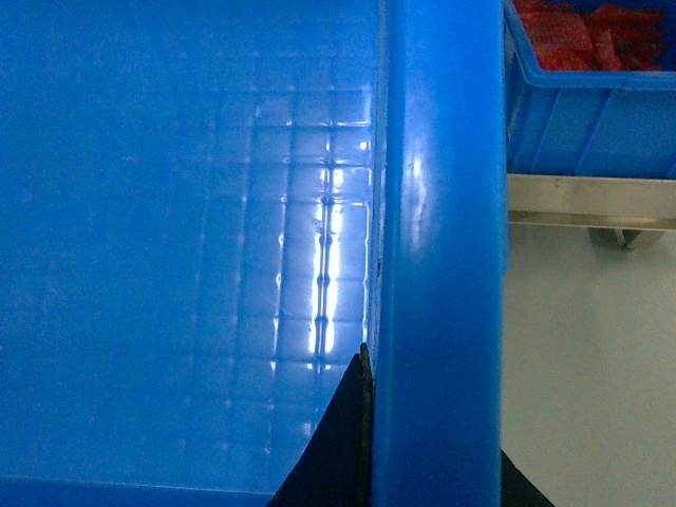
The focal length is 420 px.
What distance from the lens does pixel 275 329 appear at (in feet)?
0.700

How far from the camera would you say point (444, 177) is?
2.54 inches

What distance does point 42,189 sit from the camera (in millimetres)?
237

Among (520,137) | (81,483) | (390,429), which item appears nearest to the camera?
(390,429)

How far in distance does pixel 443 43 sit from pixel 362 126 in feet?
0.565

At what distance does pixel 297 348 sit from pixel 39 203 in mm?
168

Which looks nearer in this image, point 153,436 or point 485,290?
point 485,290

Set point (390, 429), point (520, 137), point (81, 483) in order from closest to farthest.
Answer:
point (390, 429) < point (81, 483) < point (520, 137)

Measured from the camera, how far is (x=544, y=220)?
696 mm

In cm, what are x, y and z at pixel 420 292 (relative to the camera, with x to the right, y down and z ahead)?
(1.1, 0.5, 6.2)

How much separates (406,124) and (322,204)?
0.159 metres

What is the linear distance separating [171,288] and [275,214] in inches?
2.62

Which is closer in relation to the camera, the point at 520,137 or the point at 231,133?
the point at 231,133

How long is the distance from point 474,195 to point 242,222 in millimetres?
177

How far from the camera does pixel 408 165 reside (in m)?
0.065

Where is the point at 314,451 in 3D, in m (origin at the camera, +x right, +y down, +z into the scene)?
(-0.005, 0.031, 0.068)

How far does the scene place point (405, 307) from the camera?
63 millimetres

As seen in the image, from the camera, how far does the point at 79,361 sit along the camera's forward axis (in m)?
0.219

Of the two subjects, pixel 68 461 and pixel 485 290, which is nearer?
pixel 485 290

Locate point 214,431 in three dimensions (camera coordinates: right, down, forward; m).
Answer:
(-0.064, 0.084, 0.208)

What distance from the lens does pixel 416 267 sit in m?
0.063

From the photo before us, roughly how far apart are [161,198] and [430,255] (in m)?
0.207

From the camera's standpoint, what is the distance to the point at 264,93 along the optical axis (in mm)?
241
